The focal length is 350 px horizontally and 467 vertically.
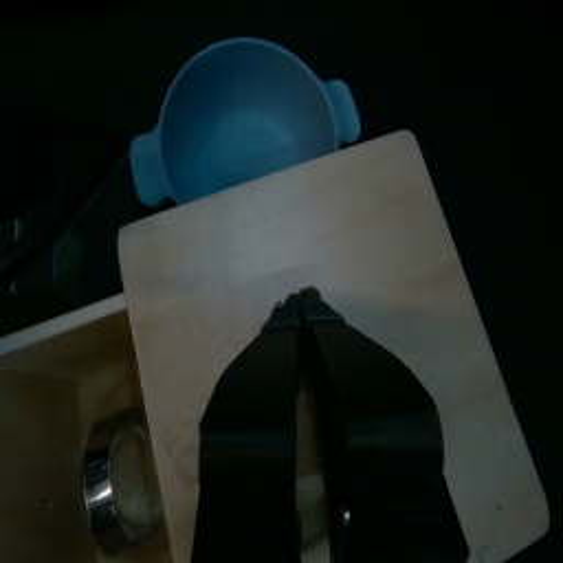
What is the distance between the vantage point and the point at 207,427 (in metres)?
0.072

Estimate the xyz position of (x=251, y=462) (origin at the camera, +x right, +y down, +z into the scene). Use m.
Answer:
(-0.006, 0.028, 0.070)

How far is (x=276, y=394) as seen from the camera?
80 mm

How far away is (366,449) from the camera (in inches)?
2.77

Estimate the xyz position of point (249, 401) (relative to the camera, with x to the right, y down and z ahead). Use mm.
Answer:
(-7, 20, 78)

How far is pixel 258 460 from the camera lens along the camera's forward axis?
70 millimetres

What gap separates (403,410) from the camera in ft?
0.238

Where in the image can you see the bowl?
(238,122)

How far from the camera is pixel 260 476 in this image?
0.231ft

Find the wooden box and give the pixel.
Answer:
(286, 243)

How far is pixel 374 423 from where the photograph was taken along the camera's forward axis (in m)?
0.071

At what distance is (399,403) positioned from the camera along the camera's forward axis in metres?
0.074
